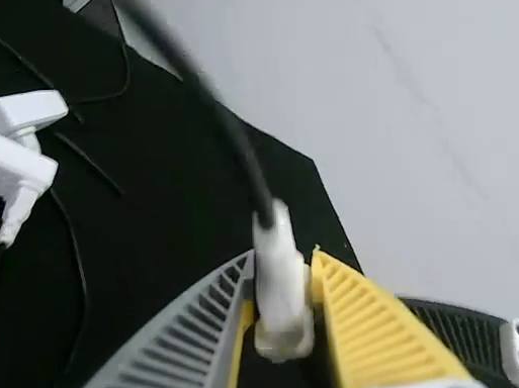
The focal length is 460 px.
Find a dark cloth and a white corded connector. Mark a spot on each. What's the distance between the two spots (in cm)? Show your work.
Dark cloth: pixel (152, 240), depth ~ 39.3 cm
White corded connector: pixel (284, 332), depth ~ 11.0 cm
Gap in the image plane ~ 12.5 cm
Depth gap = 39.3 - 11.0 = 28.3 cm
Total distance = sqrt(gap in the image plane**2 + depth gap**2) = sqrt(12.5**2 + 28.3**2) = 30.9 cm
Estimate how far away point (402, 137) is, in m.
0.671
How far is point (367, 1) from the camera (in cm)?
67.4
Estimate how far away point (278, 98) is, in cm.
73.7
